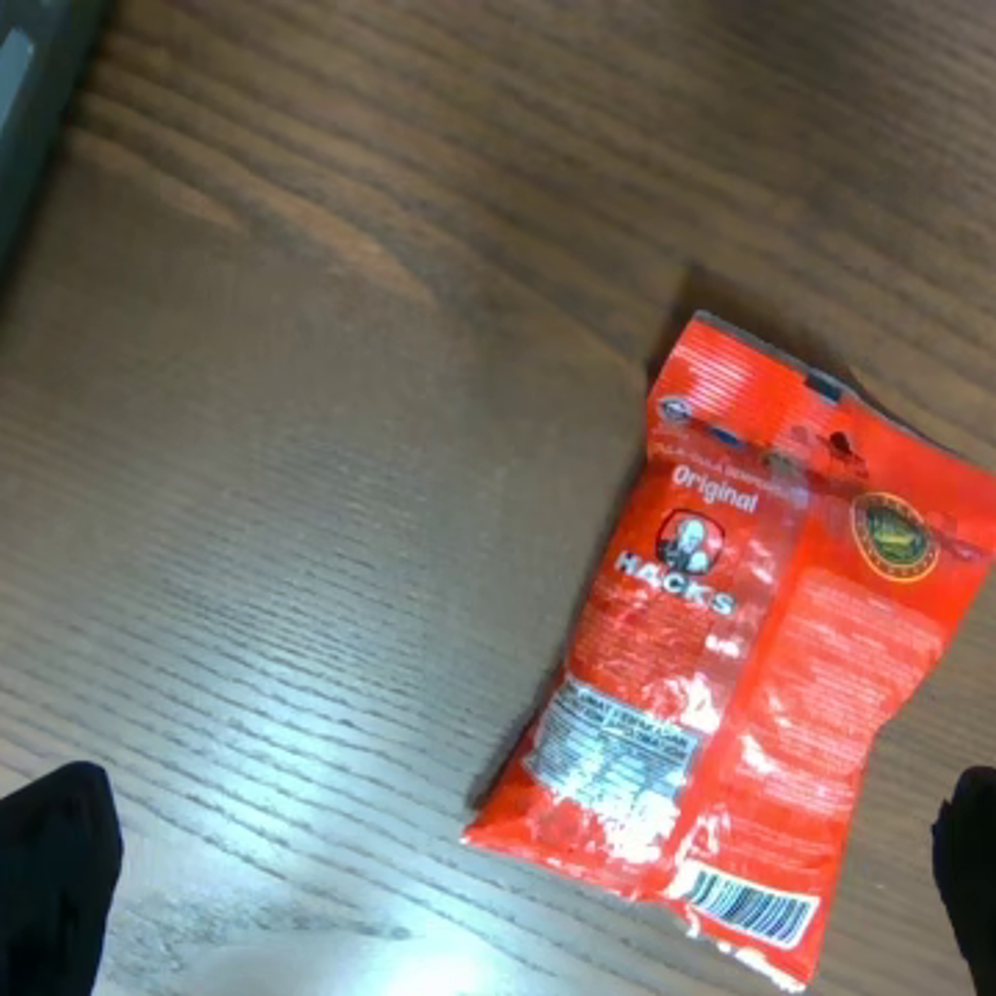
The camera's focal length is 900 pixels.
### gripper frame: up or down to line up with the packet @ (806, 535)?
Down.

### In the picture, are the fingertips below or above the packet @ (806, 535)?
Below.

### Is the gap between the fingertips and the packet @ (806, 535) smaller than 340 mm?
Yes.

